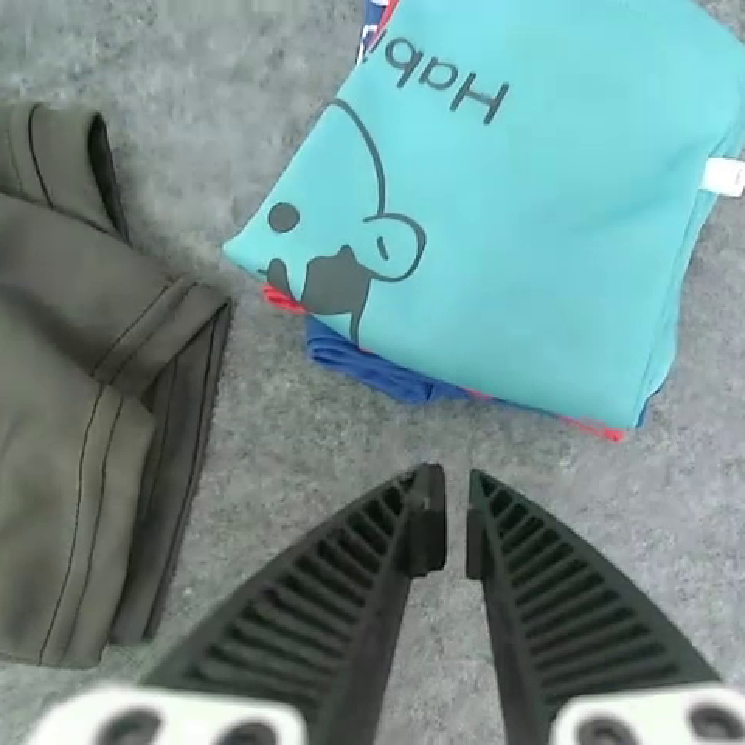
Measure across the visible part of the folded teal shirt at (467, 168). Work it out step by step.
Physical size ~ 13.5 cm
Opposite edges: (323, 110), (690, 258)
Size in pixels = sqrt((690 - 323)**2 + (258 - 110)**2) = 396 px
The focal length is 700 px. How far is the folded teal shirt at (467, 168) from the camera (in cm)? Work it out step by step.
Depth = focal length * physical size / size in pixels = 700 * 13.5 / 396 = 23.9 cm
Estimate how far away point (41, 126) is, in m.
0.260
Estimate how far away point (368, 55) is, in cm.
25.1
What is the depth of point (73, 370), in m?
0.259
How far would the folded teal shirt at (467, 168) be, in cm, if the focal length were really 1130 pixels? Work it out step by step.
Depth = focal length * physical size / size in pixels = 1130 * 13.5 / 396 = 38.5 cm
